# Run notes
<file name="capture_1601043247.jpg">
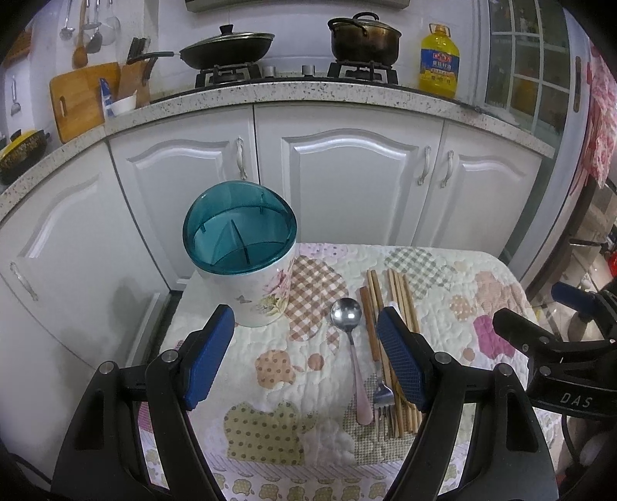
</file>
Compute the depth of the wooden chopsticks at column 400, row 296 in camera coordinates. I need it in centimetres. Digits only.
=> 31.3
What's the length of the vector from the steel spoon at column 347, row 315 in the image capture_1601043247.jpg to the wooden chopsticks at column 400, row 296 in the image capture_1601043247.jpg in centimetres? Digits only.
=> 9.1
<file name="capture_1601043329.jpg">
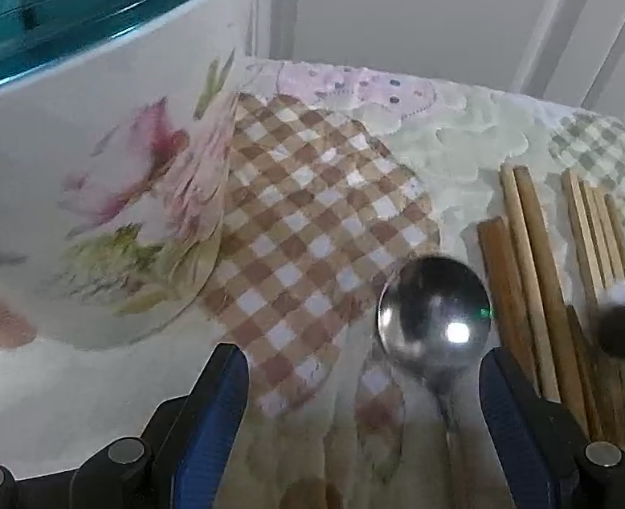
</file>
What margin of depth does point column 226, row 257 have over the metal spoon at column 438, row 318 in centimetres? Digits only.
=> 3.1
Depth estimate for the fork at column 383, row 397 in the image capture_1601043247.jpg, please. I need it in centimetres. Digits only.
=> 21.2
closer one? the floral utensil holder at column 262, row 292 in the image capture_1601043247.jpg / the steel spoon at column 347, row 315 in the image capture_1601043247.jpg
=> floral utensil holder
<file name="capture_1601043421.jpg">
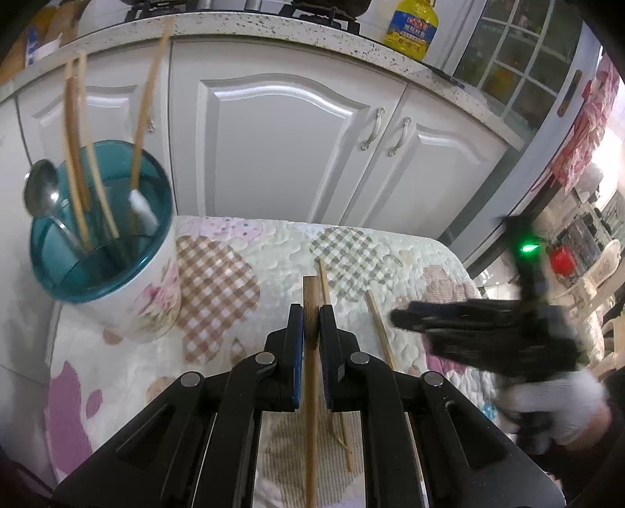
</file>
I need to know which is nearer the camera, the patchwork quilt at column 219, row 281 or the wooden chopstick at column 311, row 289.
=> wooden chopstick
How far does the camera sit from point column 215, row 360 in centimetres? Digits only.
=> 19.2
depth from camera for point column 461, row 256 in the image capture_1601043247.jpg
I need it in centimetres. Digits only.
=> 37.7
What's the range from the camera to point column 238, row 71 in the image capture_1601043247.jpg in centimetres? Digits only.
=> 63.3
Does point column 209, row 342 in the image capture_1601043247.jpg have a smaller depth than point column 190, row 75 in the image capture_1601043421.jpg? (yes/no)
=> yes
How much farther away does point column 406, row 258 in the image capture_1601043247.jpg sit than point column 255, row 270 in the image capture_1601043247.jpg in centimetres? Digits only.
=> 16.9
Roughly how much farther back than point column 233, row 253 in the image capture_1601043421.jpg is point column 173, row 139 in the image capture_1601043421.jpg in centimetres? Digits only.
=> 11.8
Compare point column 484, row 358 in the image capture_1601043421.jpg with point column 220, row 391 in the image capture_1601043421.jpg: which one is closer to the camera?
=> point column 220, row 391 in the image capture_1601043421.jpg
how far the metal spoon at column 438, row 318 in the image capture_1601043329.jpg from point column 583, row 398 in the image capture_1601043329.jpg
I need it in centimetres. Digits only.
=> 6.4
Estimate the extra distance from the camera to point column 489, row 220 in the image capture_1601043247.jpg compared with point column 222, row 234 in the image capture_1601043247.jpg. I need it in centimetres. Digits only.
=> 34.0
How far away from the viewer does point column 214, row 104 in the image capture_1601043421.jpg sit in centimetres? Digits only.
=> 35.2
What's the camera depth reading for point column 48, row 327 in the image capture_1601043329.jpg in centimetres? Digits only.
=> 14.1
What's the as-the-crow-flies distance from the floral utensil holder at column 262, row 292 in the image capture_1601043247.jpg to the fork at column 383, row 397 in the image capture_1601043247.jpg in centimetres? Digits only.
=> 17.4
